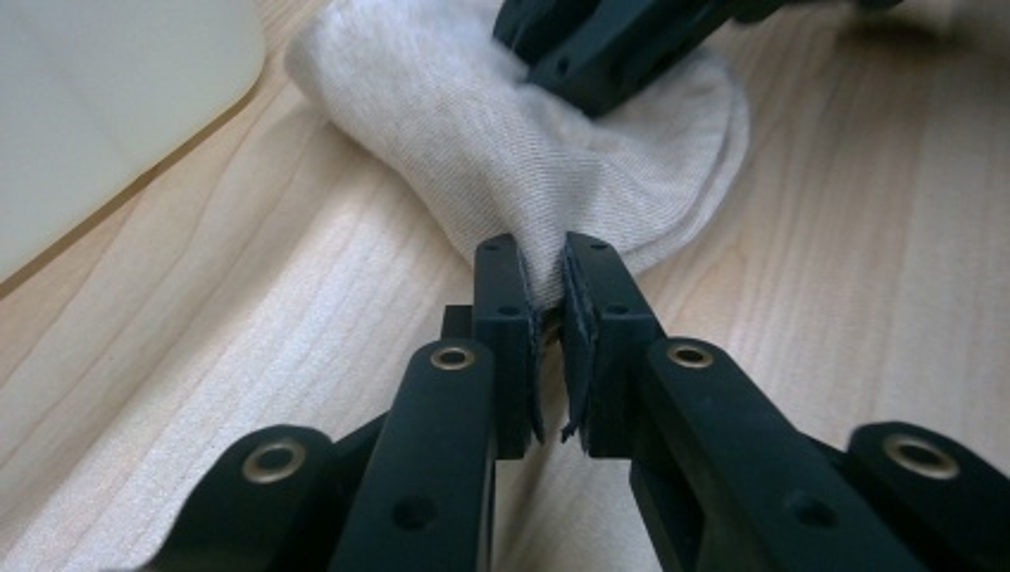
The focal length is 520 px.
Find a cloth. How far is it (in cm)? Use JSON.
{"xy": [532, 172], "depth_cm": 9.4}
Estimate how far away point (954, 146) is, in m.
0.152
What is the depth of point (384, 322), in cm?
11.2
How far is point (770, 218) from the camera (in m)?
0.134
